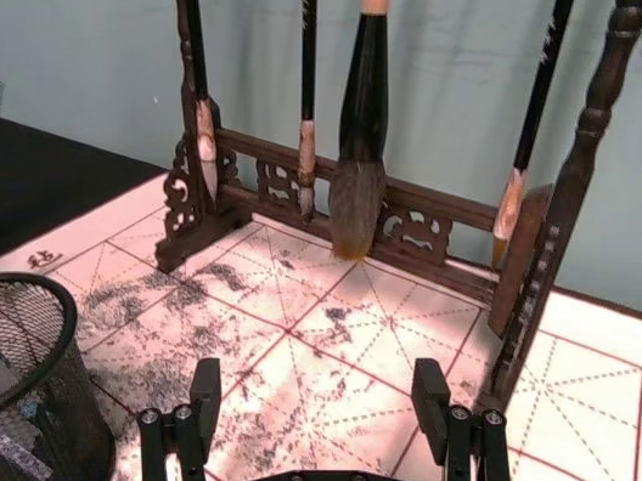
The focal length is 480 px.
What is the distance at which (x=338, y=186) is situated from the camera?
27.0cm

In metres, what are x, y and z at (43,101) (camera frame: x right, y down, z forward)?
(-0.378, -0.190, 0.621)

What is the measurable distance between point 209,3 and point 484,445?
428 millimetres

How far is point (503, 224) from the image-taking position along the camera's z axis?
0.25m

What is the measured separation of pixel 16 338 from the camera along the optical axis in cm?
24.1

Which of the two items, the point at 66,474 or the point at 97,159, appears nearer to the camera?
the point at 66,474

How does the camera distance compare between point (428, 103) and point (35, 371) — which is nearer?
point (35, 371)

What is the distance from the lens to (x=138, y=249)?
0.41 meters

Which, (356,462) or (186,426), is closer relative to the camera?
(186,426)

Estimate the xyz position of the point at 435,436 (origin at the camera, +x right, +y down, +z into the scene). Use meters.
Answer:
(0.033, 0.056, 0.141)

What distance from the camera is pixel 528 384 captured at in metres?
0.30

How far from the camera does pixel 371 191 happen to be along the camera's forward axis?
0.27m

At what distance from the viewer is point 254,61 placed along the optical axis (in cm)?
43.1

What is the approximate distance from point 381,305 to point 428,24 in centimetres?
20.7

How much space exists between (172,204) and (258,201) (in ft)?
0.23

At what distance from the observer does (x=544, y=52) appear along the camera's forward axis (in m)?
0.20

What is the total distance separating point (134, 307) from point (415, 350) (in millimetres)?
202
